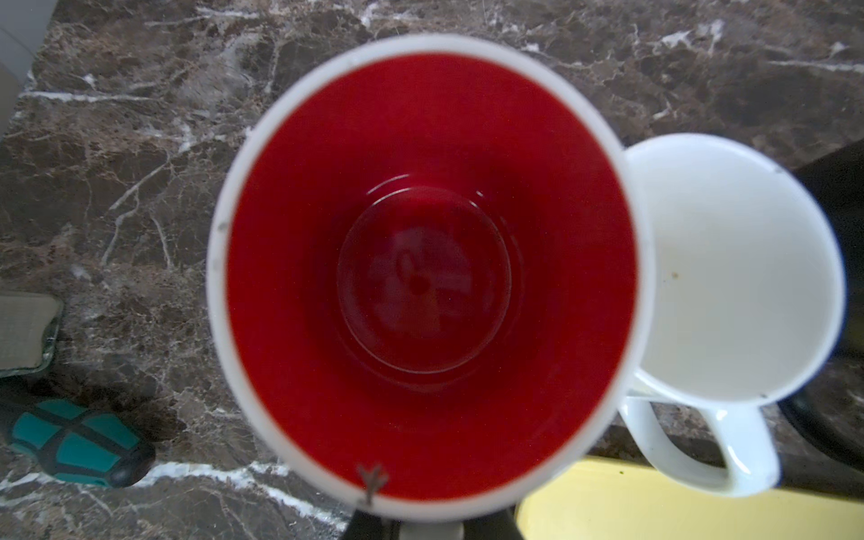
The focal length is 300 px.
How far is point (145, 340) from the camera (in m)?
0.18
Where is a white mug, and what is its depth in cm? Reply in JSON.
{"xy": [751, 284], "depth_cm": 10.8}
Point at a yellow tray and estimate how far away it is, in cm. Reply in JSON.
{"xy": [613, 499], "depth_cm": 15.8}
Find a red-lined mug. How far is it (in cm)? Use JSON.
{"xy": [430, 254], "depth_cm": 13.1}
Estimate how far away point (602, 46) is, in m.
0.20
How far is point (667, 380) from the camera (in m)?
0.09
